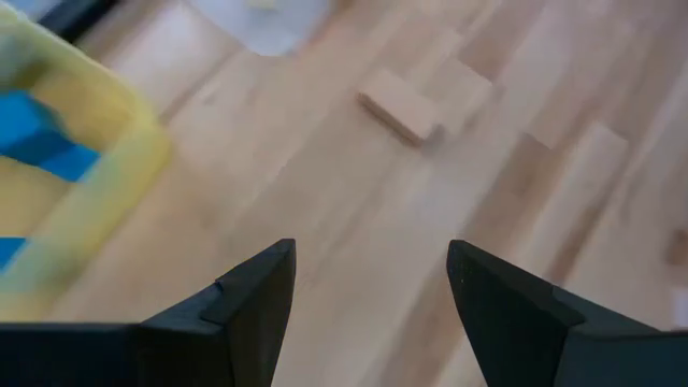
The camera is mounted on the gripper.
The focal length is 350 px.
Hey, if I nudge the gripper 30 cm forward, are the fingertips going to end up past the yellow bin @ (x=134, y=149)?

yep

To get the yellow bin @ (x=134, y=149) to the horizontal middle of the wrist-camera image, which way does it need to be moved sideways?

right

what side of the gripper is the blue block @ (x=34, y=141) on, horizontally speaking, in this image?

left

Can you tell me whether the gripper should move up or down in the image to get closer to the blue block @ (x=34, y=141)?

up

